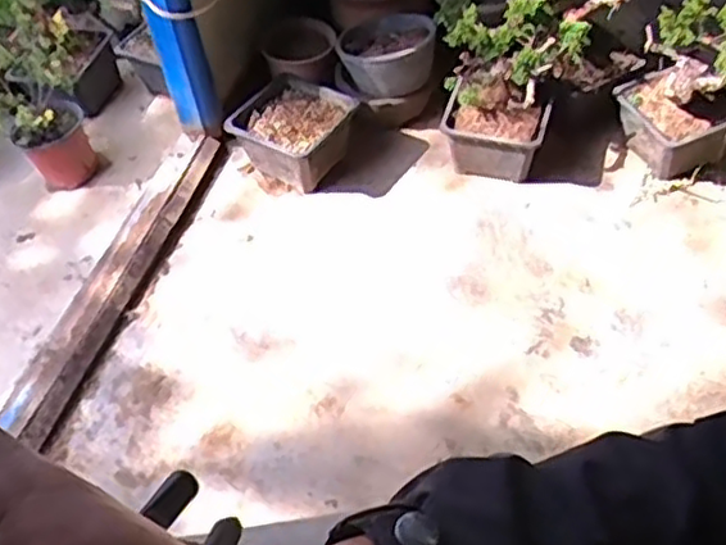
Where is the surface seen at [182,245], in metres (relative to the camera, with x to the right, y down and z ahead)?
(-0.293, -0.044, 1.335)

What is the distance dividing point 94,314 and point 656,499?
1.049 m

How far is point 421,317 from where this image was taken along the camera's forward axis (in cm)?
120.3

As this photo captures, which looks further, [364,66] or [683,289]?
[364,66]

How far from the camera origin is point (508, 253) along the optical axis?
4.182 ft

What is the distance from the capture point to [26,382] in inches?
45.99

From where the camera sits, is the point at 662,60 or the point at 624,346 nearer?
the point at 624,346

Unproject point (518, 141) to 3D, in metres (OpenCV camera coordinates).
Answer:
(0.249, -0.209, 1.291)

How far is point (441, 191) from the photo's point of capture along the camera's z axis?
1365mm

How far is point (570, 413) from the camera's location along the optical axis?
1100 mm

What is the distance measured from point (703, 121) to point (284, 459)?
863 millimetres

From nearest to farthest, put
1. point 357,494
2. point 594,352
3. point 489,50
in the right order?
1. point 357,494
2. point 594,352
3. point 489,50

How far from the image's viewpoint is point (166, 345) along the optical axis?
1.201 metres

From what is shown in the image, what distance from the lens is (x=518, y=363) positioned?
3.744 ft

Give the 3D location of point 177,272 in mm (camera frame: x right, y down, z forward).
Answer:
(-292, 0, 1293)

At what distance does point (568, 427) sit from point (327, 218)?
0.520 meters

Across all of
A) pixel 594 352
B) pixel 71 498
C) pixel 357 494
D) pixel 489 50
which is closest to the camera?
pixel 71 498

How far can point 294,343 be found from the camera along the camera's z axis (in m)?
1.199

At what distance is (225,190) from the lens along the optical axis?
142.1cm

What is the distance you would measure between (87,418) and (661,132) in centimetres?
98.1

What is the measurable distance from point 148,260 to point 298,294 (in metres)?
0.249

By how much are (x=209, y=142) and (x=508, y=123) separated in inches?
20.87

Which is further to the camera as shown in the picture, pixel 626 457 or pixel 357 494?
pixel 357 494
